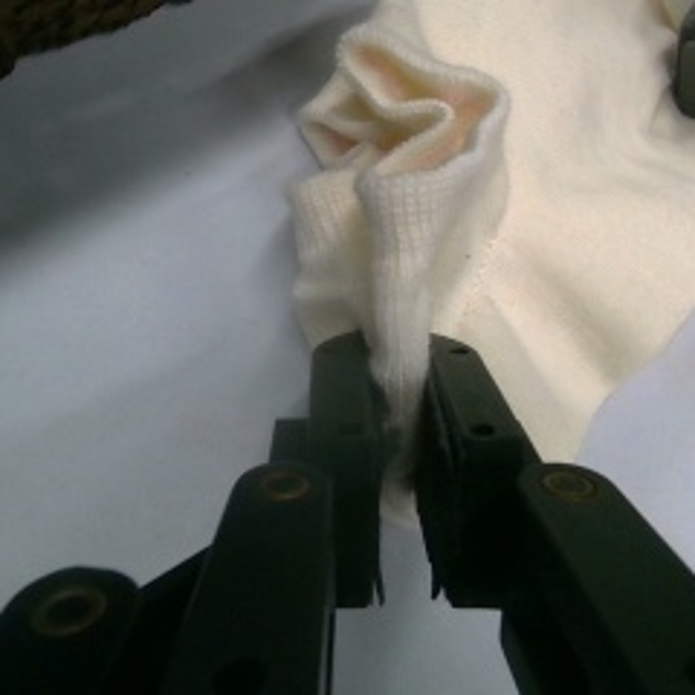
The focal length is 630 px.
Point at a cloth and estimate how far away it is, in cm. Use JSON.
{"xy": [528, 212], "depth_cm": 10.9}
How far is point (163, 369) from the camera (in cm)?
10.6
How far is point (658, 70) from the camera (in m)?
0.135
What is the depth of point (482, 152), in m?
0.092
